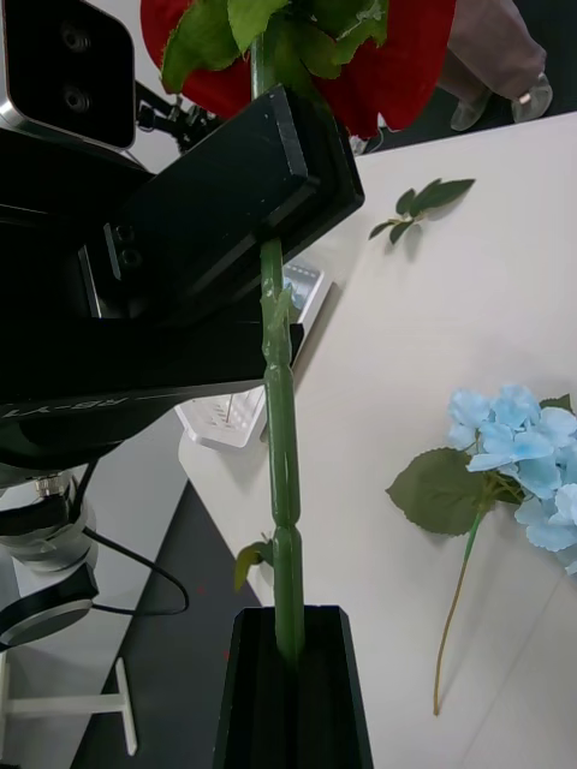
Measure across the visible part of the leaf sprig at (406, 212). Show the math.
Real span ~ 15.2 cm
Endpoints: (370, 239), (452, 180)
Apparent span = sqrt((452 - 370)**2 + (239 - 180)**2) = 101 px
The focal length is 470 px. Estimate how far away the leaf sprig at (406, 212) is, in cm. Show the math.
Depth = focal length * real span / apparent span = 470 * 15.2 / 101 = 70.7 cm
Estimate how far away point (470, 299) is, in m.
0.543
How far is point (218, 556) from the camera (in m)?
2.333
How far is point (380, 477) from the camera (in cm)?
58.2
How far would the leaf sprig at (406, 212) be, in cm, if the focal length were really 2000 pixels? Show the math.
Depth = focal length * real span / apparent span = 2000 * 15.2 / 101 = 301.0 cm
